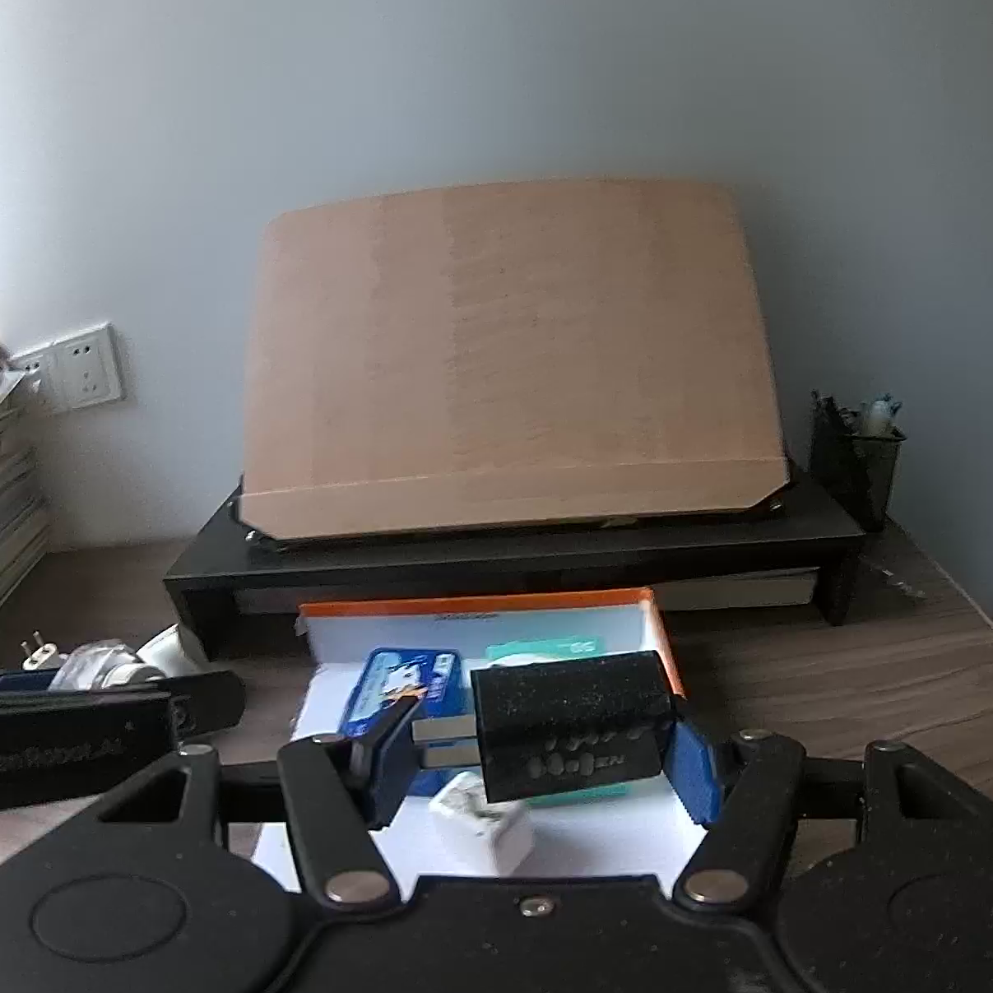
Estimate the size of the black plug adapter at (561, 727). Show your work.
Physical size ≈ 4.0 cm
Endpoints: (478, 737), (680, 714)
Size in the image = √((680 - 478)² + (737 - 714)²) = 203 px
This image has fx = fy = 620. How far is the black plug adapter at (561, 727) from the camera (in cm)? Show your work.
Depth = focal length × physical size / size in the image = 620 × 4.0 / 203 = 12.2 cm
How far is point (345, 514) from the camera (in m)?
0.39
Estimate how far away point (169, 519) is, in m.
0.59
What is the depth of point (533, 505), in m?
0.39
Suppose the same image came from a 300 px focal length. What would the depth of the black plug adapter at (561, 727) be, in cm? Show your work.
Depth = focal length × physical size / size in the image = 300 × 4.0 / 203 = 5.9 cm
